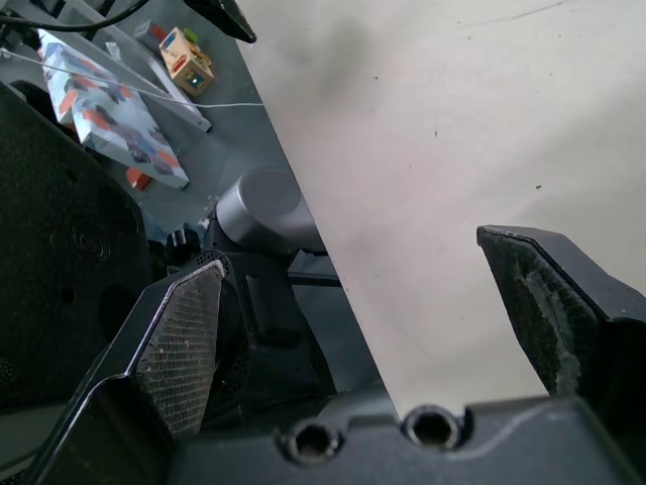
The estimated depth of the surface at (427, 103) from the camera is 18.6 cm.
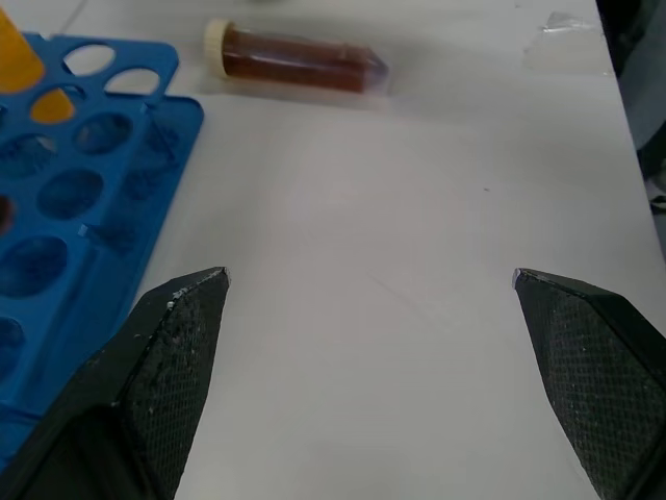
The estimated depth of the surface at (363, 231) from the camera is 21.3 cm.
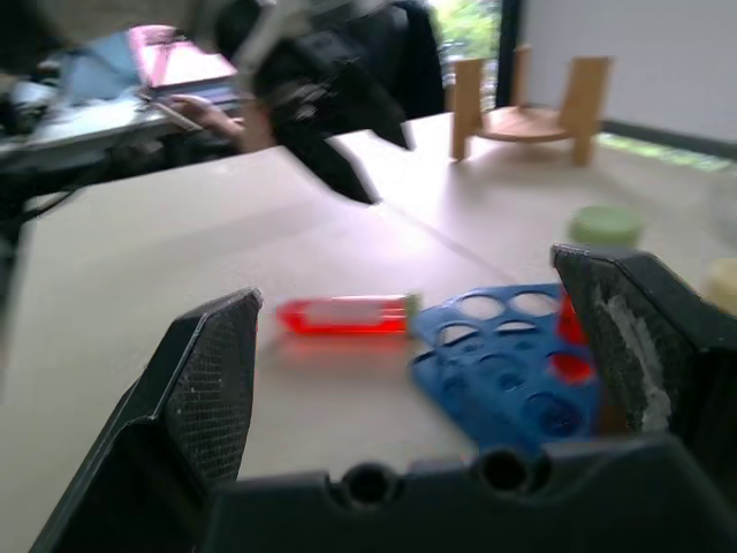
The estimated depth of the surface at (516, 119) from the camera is 66.4 cm.
